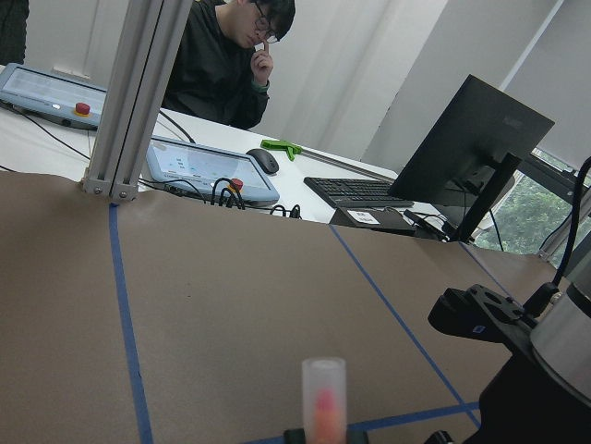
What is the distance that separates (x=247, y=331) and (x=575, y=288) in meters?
0.332

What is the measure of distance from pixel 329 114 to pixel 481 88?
5.807 feet

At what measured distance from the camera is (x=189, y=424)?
36.8 cm

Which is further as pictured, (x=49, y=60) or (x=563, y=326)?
(x=49, y=60)

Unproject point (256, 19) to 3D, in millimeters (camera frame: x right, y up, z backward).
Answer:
(-131, 677, -1423)

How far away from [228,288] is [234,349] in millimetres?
99

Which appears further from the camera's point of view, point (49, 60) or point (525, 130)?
point (49, 60)

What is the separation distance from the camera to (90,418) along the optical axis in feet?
1.105

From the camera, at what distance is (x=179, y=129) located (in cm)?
117.4

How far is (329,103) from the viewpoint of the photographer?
8.687ft

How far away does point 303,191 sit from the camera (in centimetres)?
118.6

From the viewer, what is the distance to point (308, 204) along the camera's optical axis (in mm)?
1129

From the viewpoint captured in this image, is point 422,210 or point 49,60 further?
point 49,60

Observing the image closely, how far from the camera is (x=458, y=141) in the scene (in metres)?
1.010

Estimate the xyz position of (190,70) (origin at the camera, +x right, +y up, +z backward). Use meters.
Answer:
(-0.358, 0.522, -1.463)

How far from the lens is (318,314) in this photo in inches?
22.64

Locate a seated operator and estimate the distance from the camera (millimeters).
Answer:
(231,64), 1544 millimeters

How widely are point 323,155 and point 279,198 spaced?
55.7 centimetres

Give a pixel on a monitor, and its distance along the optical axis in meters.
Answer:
[471,149], 1.063 meters
